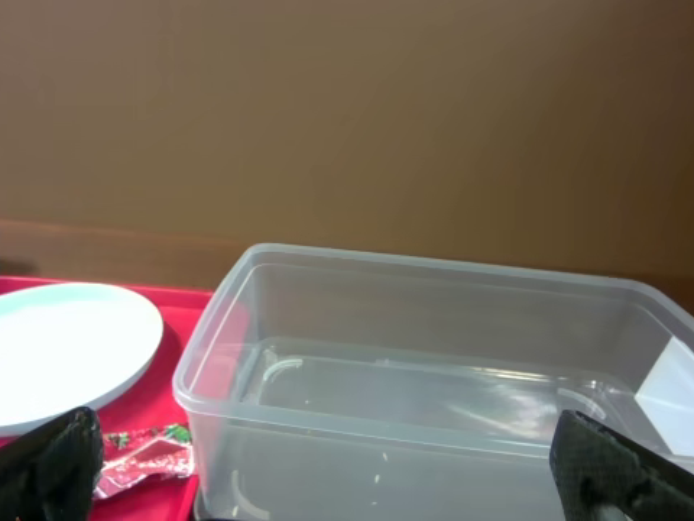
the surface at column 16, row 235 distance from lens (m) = 0.581
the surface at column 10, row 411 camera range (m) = 0.313
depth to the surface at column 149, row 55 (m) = 0.535
